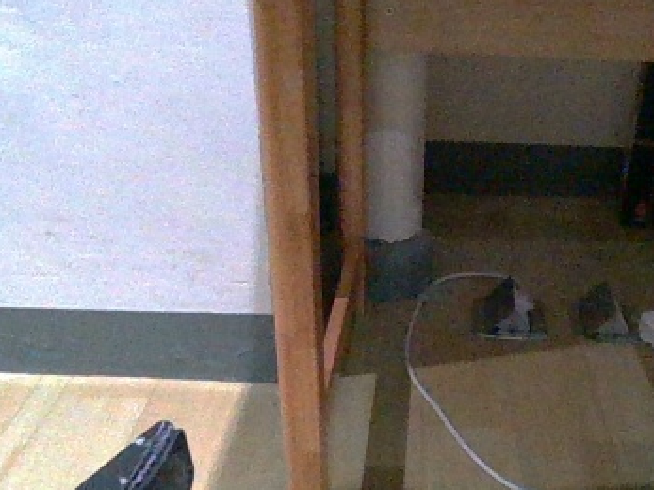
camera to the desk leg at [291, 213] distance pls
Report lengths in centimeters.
approx. 61.6 centimeters

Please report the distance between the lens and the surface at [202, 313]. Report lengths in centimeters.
approx. 107.2 centimeters

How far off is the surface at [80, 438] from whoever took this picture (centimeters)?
approx. 97.4 centimeters

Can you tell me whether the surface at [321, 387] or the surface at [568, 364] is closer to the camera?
the surface at [321, 387]

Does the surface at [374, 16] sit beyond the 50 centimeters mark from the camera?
yes

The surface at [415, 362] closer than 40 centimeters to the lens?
no

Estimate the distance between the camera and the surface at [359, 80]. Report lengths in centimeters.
approx. 103.3 centimeters

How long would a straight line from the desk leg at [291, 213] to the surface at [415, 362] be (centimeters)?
approx. 46.6 centimeters

